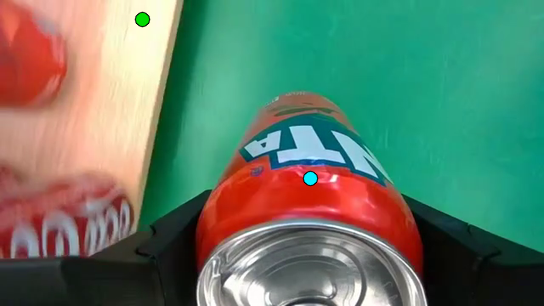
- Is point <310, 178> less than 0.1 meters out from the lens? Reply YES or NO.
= YES
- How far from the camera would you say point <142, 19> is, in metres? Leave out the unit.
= 0.18
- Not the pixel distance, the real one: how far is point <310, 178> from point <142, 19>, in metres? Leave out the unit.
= 0.18
